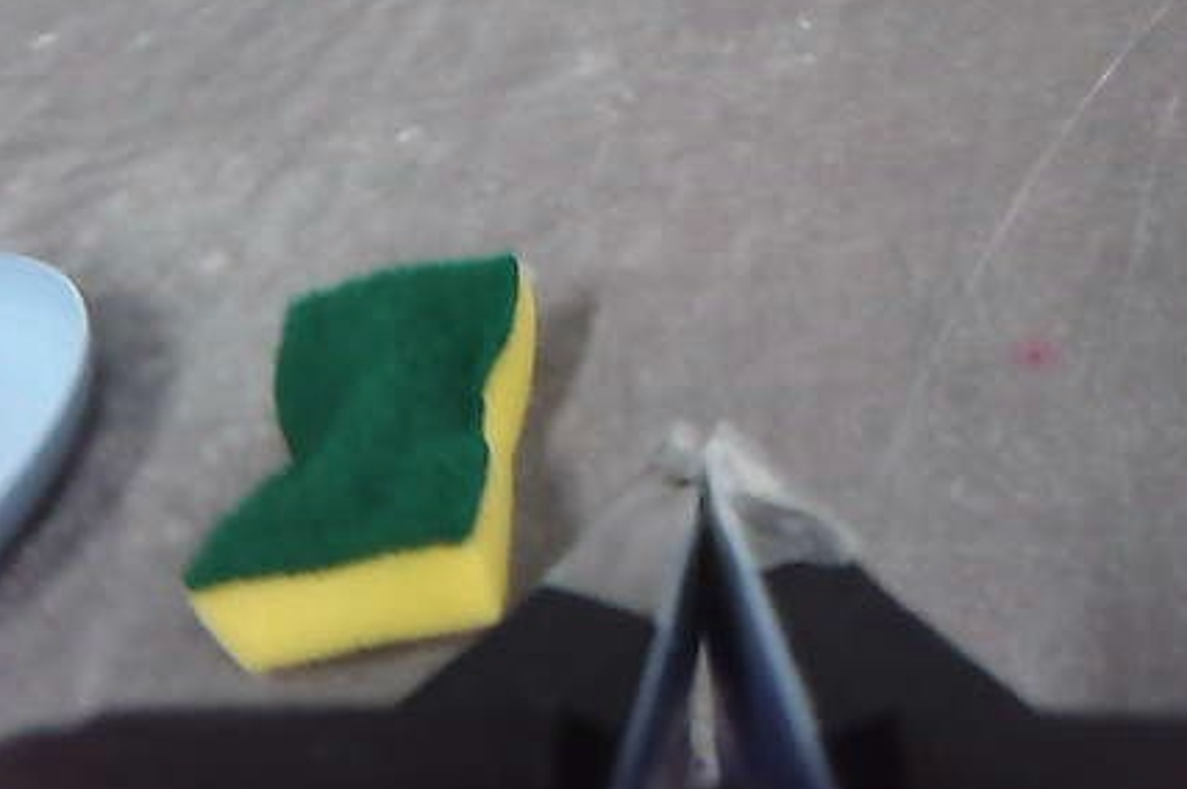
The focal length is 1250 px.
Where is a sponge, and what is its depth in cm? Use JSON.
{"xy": [371, 543], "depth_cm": 26.3}
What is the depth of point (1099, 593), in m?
0.248
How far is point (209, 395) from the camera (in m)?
0.381
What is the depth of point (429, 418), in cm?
29.1
